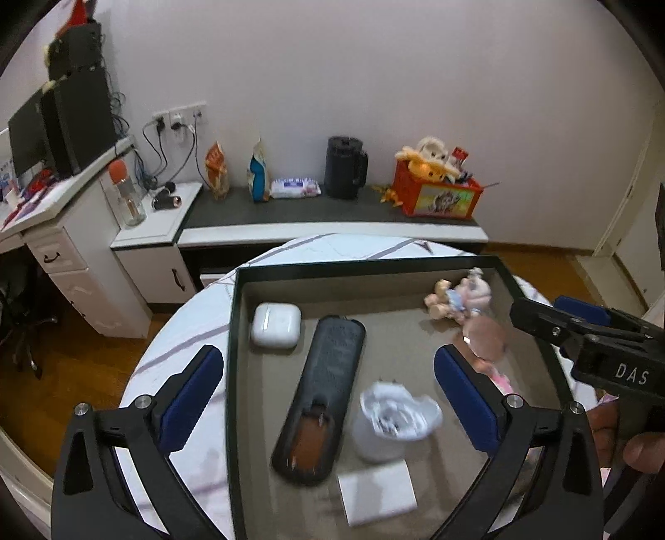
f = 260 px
Of pixel (279, 69) and the round white counter seen at (183, 345), which sits deeper in the scene? Tell me briefly.

pixel (279, 69)

Quick one: depth of the dark-rimmed tray seen at (416, 264), in cm? Tell me briefly.

The depth is 23.4 centimetres.

Distance between the round white counter seen at (183, 345) and pixel (252, 408) please
I need it in cm. Tell me briefly.

Looks like 9.4 centimetres.

Report the depth value at pixel (444, 307). I need it in cm. Tell me briefly.

It's 22.7 centimetres away.

Is pixel (236, 310) in excess of 30 centimetres from the lens?

no

What's the front-to-back distance from pixel (252, 408) to pixel (135, 346), relative to the camera, in cm? Tell me briefly.

About 71.0 centimetres further away.

Tell me if pixel (518, 344) is nearer to the camera than 51 centimetres.

yes

What is the distance between the camera and pixel (319, 313), in cm? Tell me briefly.

Pixel (319, 313) sits about 24.4 centimetres away.

